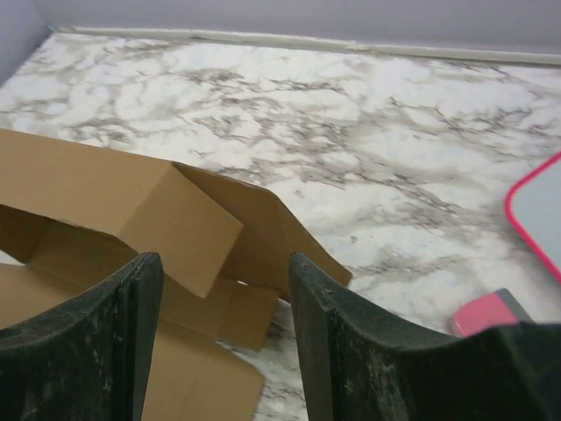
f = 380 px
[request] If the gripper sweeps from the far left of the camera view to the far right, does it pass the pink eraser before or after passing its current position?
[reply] after
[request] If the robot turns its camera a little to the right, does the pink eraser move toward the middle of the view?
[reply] yes
